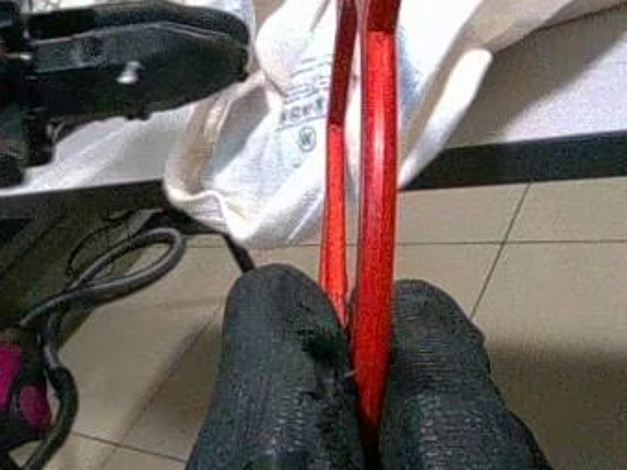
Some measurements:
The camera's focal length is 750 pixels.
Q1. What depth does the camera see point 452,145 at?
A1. 24.8cm

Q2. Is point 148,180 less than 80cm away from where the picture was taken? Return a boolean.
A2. True

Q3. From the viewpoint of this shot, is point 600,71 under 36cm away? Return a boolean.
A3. True

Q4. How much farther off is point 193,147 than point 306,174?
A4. 5.3cm

